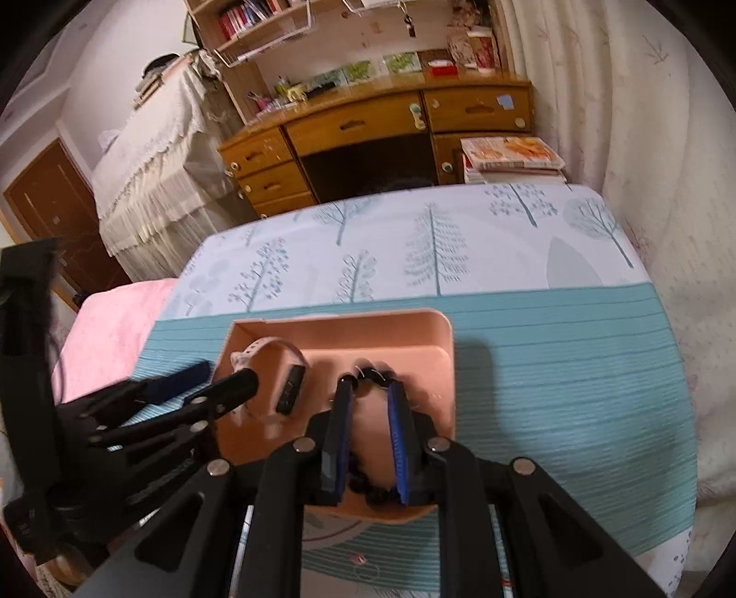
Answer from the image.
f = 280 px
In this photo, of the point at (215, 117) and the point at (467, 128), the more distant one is the point at (215, 117).
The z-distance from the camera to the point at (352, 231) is 329 mm.
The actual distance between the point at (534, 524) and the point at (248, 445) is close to 213 mm.
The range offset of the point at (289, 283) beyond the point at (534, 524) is 265 mm.
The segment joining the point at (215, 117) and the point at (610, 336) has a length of 1486 mm.
